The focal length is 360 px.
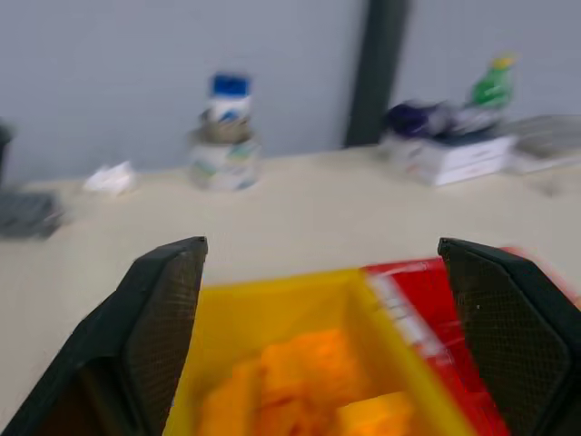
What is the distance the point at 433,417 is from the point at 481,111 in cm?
51.4

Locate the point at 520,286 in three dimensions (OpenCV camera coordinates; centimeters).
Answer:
(4.4, 1.3, 6.8)

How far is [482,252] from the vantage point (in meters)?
0.08

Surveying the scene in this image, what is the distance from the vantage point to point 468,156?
512 millimetres

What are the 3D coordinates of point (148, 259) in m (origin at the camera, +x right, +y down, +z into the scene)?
(-0.030, 0.008, 0.076)

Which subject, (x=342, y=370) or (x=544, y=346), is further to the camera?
(x=342, y=370)

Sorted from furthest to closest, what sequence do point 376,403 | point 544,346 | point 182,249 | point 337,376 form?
point 337,376 → point 376,403 → point 182,249 → point 544,346

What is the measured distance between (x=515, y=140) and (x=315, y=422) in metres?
0.56

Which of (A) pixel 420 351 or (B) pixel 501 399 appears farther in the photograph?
(A) pixel 420 351

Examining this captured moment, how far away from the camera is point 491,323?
0.246 ft

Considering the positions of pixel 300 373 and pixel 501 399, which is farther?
pixel 300 373

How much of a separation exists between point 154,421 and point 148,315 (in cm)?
2.0

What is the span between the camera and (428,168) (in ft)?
1.66

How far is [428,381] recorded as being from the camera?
0.525 ft

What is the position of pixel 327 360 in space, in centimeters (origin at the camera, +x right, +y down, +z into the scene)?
(2.1, 8.2, 20.9)

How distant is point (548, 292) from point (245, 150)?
0.42 meters

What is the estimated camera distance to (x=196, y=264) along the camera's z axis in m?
0.09

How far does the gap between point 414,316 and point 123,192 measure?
14.30 inches

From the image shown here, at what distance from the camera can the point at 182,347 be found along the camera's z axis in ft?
0.26

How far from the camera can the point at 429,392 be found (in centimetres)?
15.5

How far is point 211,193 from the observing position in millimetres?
436

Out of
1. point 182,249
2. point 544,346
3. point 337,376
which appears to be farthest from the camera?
point 337,376
